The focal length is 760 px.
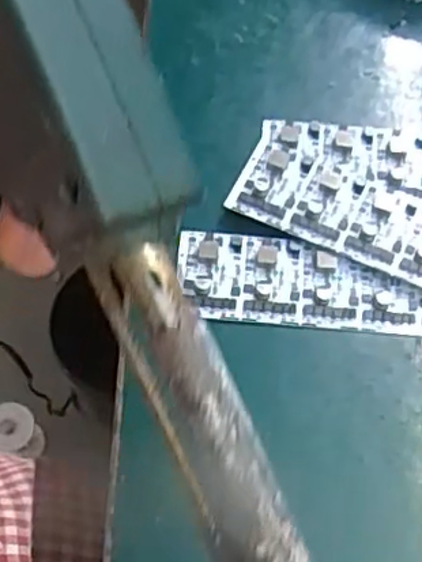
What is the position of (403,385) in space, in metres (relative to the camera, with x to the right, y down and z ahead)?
(0.076, 0.041, 0.293)

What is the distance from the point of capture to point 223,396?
0.496ft

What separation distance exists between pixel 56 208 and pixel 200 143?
0.679 feet

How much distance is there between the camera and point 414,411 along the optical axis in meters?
0.288

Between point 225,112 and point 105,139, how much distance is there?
22.3 cm

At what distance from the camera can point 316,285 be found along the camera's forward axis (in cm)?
31.2

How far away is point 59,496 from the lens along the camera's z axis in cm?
41.3

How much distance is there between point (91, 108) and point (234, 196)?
189 millimetres

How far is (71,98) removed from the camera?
0.140m

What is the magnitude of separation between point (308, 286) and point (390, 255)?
0.036 meters

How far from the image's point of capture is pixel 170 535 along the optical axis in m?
0.263

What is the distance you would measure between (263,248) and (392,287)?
56mm

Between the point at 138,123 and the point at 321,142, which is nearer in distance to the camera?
the point at 138,123

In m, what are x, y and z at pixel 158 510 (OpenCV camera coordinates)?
(-0.019, 0.083, 0.267)

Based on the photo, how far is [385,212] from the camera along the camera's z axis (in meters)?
0.322

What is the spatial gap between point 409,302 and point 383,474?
0.240ft

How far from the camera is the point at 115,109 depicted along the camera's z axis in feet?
0.479

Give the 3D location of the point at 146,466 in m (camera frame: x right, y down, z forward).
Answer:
(-0.024, 0.068, 0.276)

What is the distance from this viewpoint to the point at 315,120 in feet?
1.168

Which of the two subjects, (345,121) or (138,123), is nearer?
(138,123)
